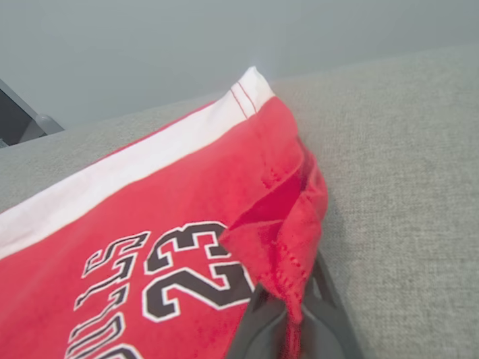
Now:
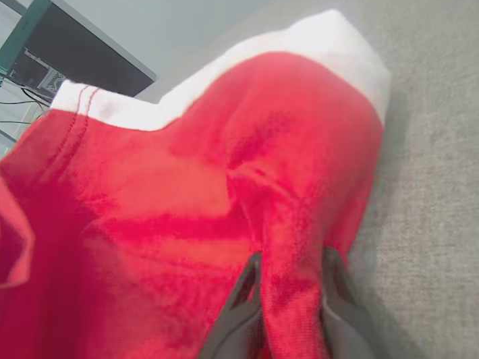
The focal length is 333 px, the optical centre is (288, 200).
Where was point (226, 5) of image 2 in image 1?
[132, 68]
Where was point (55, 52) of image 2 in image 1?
out of view
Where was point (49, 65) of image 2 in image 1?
out of view
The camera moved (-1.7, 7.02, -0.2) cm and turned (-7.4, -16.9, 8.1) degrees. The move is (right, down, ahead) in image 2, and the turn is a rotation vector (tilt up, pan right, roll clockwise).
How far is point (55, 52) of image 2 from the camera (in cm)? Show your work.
Match in image 1: out of view, so can't triangulate
Depth ~ 97.8 cm
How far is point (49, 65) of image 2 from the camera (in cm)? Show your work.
Match in image 1: out of view, so can't triangulate
Depth ~ 95.4 cm
